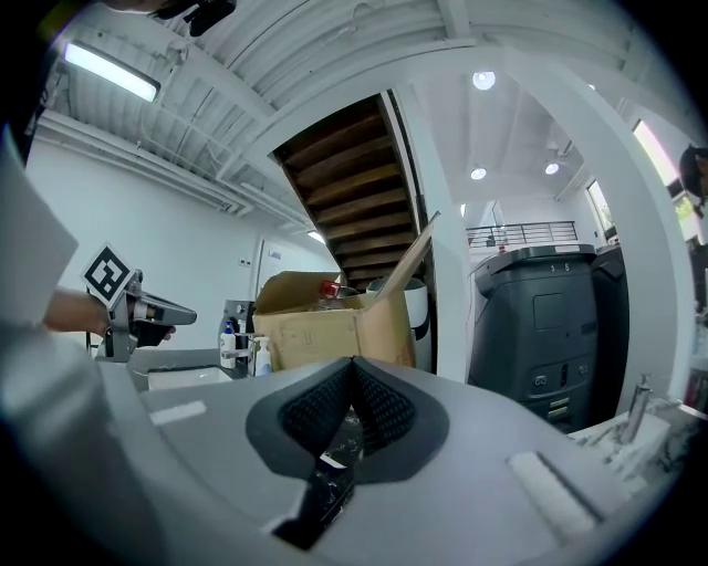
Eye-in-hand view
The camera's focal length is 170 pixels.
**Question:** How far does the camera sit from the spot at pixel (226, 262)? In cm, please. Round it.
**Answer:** Roughly 217 cm.

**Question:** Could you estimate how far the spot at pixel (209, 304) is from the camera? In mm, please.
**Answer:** The spot at pixel (209, 304) sits about 1927 mm away.

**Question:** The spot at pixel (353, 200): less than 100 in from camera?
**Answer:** yes

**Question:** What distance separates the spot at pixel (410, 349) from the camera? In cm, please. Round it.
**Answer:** The spot at pixel (410, 349) sits about 71 cm away.

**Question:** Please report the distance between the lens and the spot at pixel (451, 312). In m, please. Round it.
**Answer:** Somewhere near 0.51 m.

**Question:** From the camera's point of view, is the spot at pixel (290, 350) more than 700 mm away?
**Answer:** no

